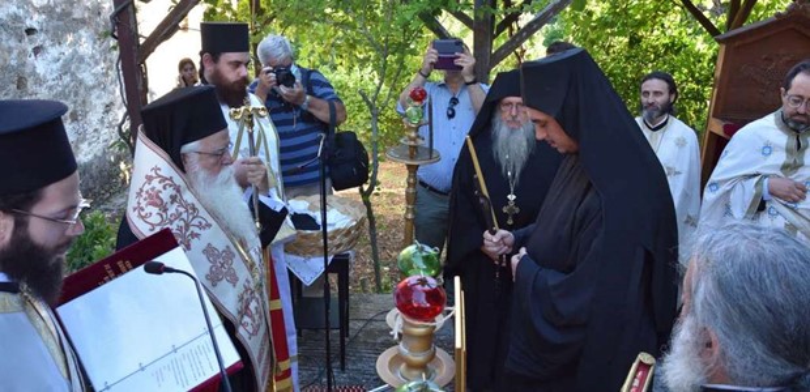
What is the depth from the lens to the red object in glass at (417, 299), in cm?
185.4
